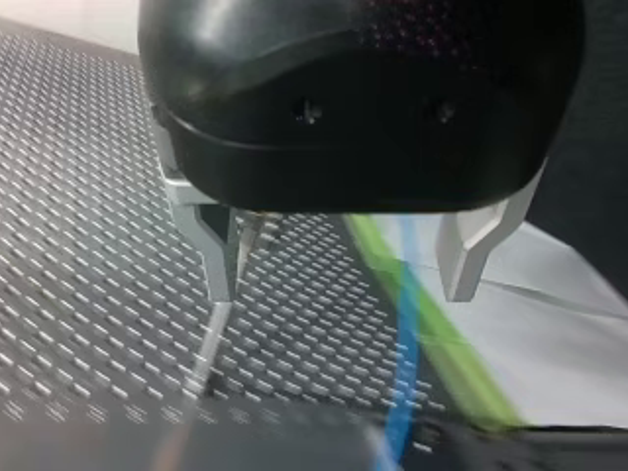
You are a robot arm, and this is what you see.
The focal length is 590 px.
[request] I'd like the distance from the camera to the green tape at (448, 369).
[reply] 47 cm.
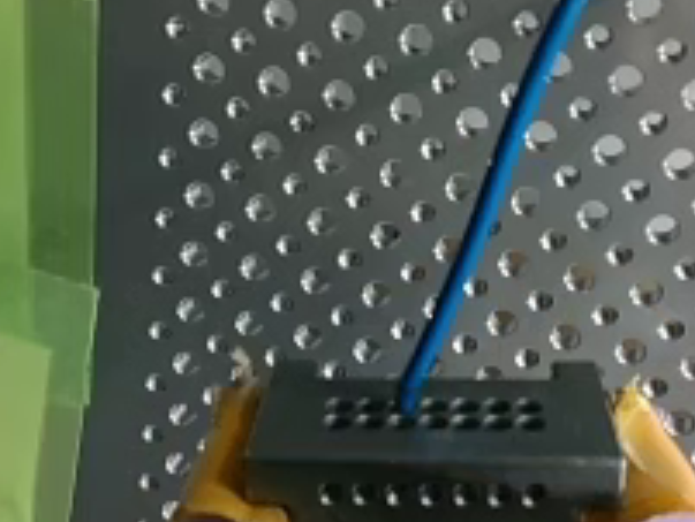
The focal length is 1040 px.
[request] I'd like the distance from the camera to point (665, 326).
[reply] 31 cm.
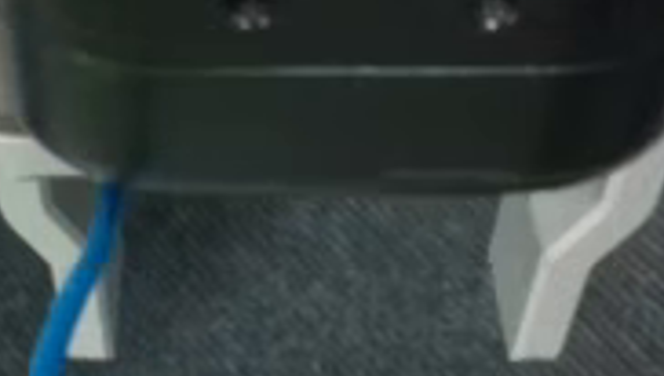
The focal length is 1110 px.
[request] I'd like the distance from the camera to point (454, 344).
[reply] 41 cm.
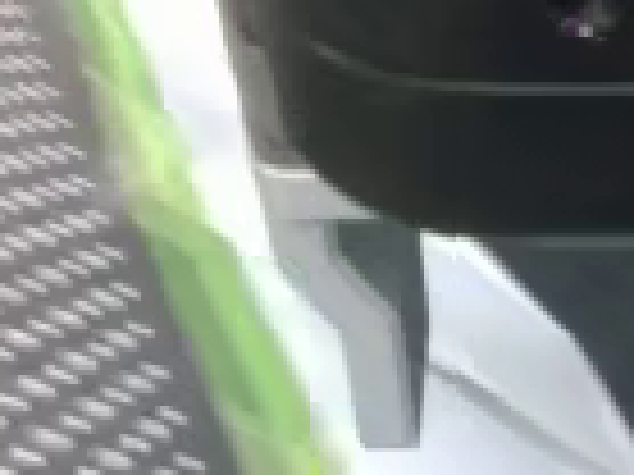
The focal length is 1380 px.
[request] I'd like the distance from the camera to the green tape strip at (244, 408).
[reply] 47 cm.
